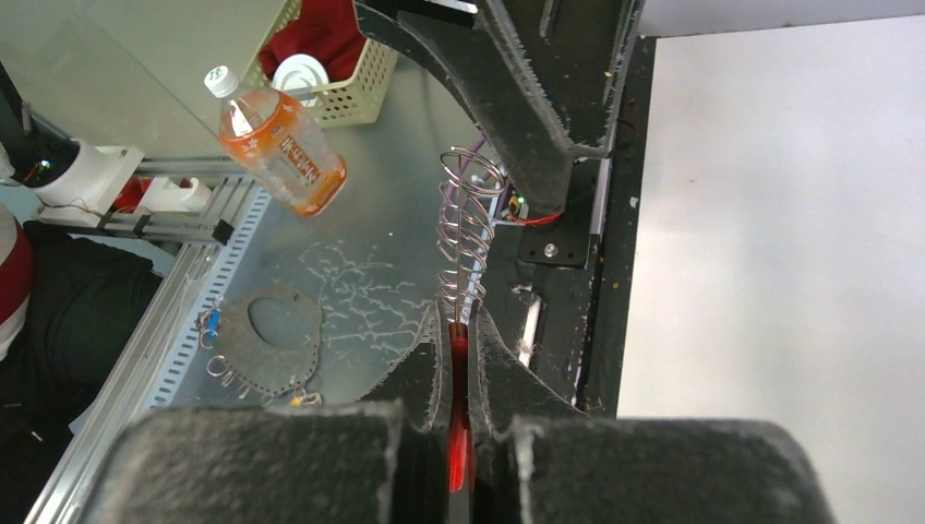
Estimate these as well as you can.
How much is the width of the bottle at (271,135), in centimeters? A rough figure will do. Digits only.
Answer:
9
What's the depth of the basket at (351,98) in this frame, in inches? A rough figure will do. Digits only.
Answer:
26
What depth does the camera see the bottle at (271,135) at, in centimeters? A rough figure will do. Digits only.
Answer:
52
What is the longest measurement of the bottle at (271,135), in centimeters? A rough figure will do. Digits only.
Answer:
19
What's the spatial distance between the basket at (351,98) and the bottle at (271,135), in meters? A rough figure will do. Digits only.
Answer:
0.17
